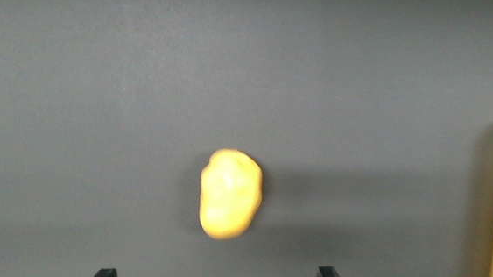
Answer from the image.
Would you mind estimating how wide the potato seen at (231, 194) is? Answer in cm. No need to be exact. 6 centimeters
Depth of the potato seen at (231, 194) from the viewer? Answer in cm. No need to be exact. Approximately 34 centimeters.
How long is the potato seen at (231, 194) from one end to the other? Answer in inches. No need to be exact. It comes to about 4 inches.
